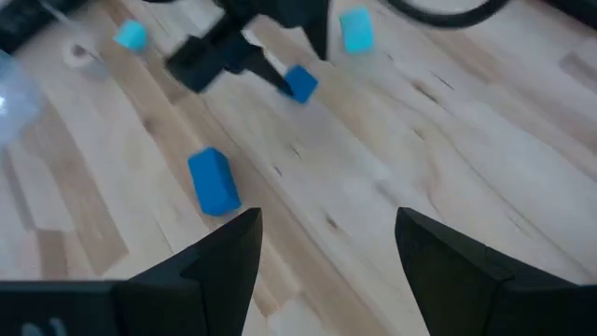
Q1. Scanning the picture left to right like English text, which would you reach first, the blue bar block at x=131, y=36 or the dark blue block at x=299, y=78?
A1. the blue bar block

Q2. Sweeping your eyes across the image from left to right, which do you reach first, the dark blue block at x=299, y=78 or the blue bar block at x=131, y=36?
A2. the blue bar block

